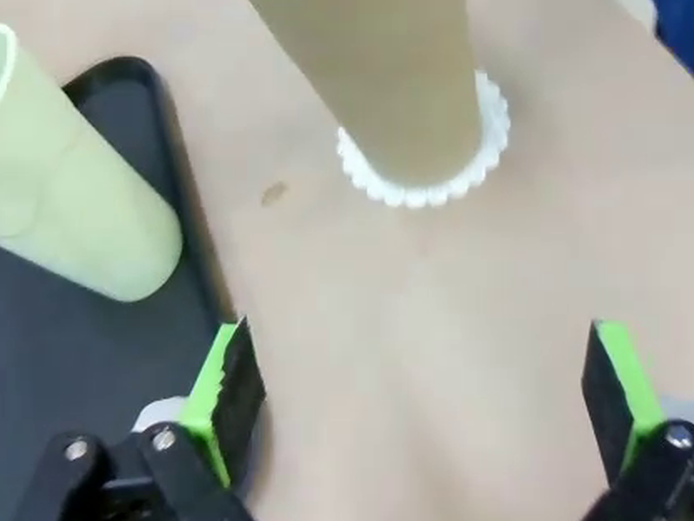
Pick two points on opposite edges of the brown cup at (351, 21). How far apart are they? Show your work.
Real span ≈ 7.0 cm
Endpoints: (272, 31), (464, 7)
Span in the image = sqrt((464 - 272)^2 + (31 - 7)^2) = 193 px
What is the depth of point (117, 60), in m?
0.41
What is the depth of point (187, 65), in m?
0.40
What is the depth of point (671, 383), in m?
0.24
